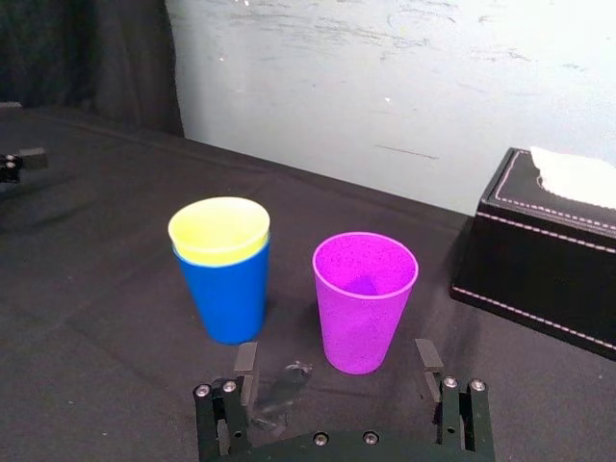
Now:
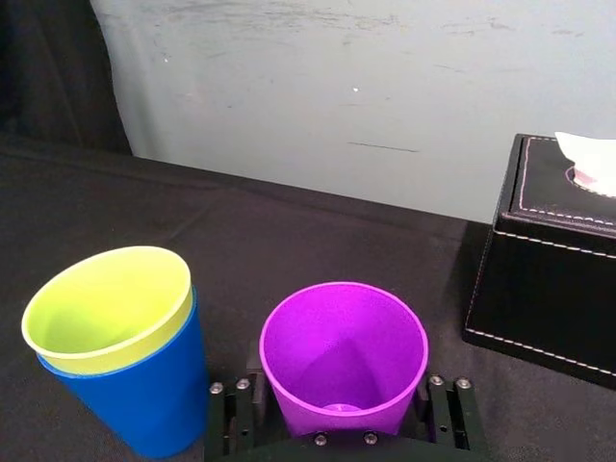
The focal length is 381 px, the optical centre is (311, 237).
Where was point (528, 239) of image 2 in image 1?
[498, 219]
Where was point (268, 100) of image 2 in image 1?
[308, 102]
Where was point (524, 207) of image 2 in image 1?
[498, 197]
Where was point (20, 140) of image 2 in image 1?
[97, 118]
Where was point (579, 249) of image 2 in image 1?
[532, 228]
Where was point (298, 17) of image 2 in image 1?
[344, 33]
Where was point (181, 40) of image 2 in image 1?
[237, 43]
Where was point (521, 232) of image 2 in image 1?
[493, 214]
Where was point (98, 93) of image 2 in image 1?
[161, 84]
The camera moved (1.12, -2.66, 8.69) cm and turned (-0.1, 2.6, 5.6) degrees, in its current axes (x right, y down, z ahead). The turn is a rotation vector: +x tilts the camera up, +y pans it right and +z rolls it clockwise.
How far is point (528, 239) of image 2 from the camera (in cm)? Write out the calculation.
In image 1: (498, 219)
Lens distortion: small
Without the rotation = (498, 219) rotated by (0.1, -2.6, -5.6) degrees = (474, 202)
Shift in x = 474 - 528 = -54 px
Pixels from centre = 474 - 311 = 163 px
Depth = (focal length * move right - pixels from centre * move ahead) / shift = (381 * 1.12 - 163 * 8.69) / (-54) = (426.72 - 1416.47) / (-54) = -989.75 / (-54) = 18.3 cm
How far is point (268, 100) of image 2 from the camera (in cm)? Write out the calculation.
In image 1: (308, 102)
Lens distortion: small
Without the rotation = (308, 102) rotated by (0.1, -2.6, -5.6) degrees = (277, 103)
Shift in x = 277 - 268 = 9 px, too small to triangulate
Depth ~ 68.4 cm
